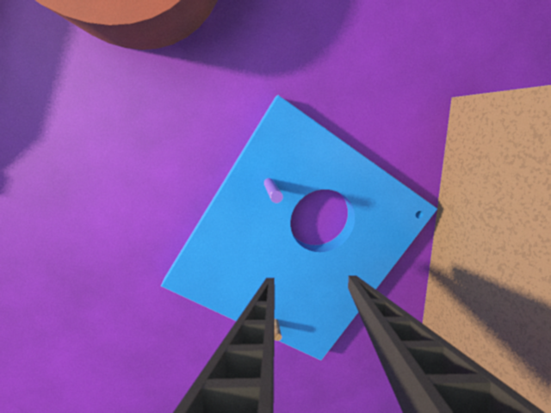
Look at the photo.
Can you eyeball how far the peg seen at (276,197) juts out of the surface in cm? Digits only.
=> 4
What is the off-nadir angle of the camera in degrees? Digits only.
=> 17
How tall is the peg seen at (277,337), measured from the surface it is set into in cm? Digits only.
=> 2
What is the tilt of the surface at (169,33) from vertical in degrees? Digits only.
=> 0
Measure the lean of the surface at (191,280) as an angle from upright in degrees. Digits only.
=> 90
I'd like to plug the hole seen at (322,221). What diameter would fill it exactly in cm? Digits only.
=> 5
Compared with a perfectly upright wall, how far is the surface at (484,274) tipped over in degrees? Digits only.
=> 0
